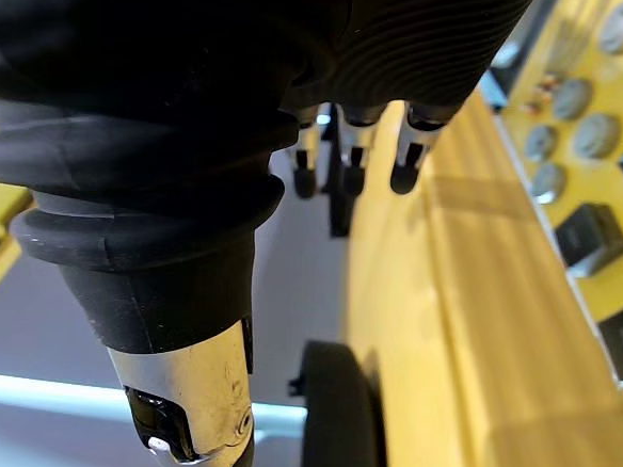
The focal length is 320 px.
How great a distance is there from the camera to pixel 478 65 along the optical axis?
77 millimetres

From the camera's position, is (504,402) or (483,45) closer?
(483,45)

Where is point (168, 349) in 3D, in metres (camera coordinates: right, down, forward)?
(-0.027, 0.022, 0.062)

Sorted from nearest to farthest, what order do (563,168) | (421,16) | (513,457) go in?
(421,16)
(513,457)
(563,168)

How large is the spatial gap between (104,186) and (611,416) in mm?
204

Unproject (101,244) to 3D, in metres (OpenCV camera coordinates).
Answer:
(-0.031, 0.002, 0.048)

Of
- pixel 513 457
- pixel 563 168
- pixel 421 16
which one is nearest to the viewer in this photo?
pixel 421 16

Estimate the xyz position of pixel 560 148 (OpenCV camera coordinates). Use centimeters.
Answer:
(51.3, -17.4, 65.4)

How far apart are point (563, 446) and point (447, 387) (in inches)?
1.81

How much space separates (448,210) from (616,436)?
0.407 ft

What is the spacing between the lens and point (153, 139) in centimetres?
4.6

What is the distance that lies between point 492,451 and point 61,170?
0.155 metres

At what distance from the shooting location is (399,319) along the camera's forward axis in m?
0.206

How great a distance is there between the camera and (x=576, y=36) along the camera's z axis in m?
0.672

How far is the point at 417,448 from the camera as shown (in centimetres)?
15.6

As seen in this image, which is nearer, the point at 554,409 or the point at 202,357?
the point at 202,357

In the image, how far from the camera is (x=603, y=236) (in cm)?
52.0

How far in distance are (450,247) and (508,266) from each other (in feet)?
0.107

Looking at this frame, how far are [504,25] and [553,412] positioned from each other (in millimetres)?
147

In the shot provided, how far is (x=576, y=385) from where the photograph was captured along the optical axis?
0.461ft

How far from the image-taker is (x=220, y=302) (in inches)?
2.52

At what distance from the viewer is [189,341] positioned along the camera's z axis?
64 millimetres

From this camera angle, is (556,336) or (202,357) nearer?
(202,357)
